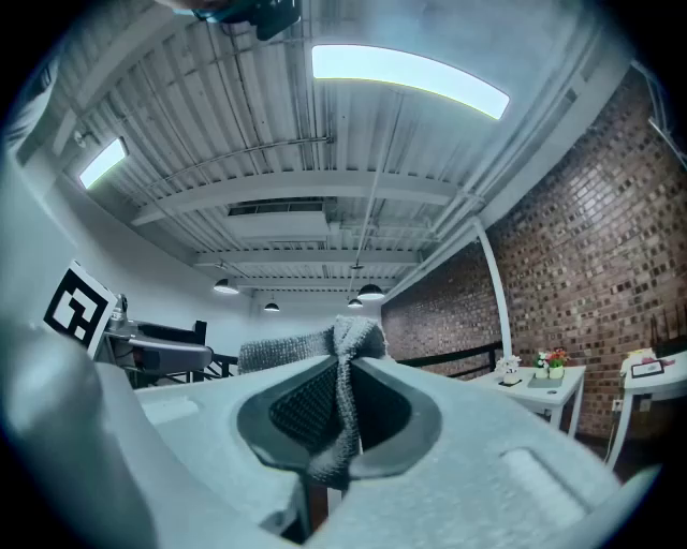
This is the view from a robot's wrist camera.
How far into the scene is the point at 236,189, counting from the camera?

approximately 1.58 m

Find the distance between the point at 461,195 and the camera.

approximately 1.49 m

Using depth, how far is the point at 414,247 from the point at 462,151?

approximately 2.25 m

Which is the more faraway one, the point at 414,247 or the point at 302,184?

the point at 414,247

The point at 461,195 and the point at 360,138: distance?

approximately 1.26 m

